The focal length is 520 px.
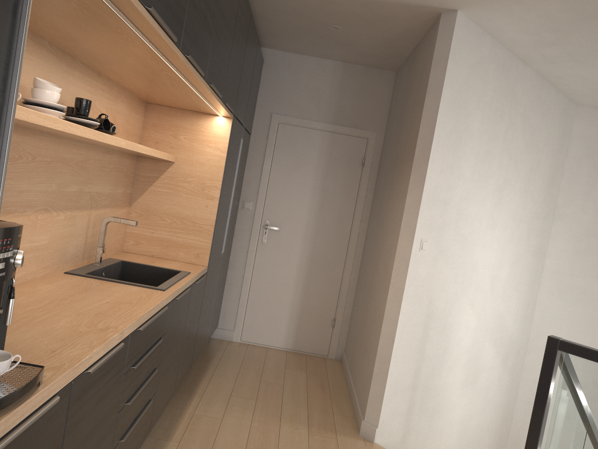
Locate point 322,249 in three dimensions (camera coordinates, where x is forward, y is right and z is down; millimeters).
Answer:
(4787, 213, 229)

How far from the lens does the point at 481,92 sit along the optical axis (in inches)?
136

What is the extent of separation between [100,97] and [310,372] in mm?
2754

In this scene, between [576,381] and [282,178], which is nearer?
[576,381]

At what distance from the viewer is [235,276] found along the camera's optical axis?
4.80m

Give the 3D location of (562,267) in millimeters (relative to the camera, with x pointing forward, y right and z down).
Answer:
(4786, 2431, 397)

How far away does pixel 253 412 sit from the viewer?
3.37 meters

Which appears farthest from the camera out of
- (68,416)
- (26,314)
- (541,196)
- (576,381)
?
(541,196)

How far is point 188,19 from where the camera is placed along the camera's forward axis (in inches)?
78.2

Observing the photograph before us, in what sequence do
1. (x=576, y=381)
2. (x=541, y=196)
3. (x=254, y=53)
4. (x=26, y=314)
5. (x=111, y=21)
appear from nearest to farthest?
(x=111, y=21) < (x=26, y=314) < (x=576, y=381) < (x=254, y=53) < (x=541, y=196)

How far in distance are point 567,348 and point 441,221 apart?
122 centimetres

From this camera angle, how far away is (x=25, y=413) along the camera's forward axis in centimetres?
122

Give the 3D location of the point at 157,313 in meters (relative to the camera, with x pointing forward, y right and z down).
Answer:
(2.35, -0.64, 0.40)

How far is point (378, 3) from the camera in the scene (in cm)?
323

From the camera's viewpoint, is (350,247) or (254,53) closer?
(254,53)

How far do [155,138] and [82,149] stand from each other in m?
0.91

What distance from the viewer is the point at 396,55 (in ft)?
13.8

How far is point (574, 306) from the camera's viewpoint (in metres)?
4.81

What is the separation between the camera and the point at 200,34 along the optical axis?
7.27 feet

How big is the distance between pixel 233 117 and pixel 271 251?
5.25ft

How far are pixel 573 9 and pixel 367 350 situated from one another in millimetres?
2433

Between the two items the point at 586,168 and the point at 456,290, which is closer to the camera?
the point at 456,290

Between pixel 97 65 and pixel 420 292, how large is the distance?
7.46 feet
